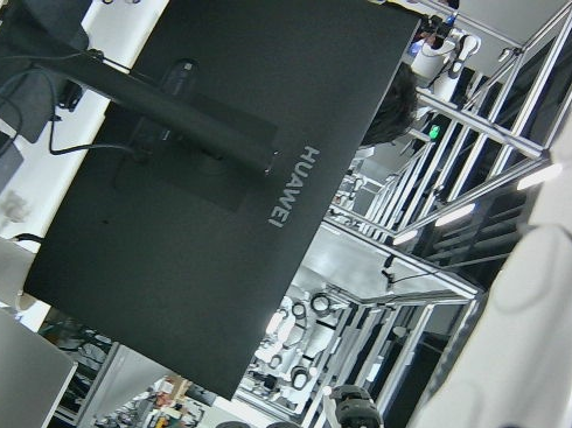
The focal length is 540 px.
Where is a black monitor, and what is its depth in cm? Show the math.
Position in the image: (178, 241)
Edge pixels: (115, 104), (325, 209)
Size in the image = √((325 - 115)² + (209 - 104)²) = 235 px
Real size ≈ 31.0 cm
Distance from the camera = focal length · real size / size in the image = 540 · 31.0 / 235 = 71.2 cm
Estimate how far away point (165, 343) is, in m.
0.666
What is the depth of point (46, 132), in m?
0.804
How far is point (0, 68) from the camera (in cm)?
61.5
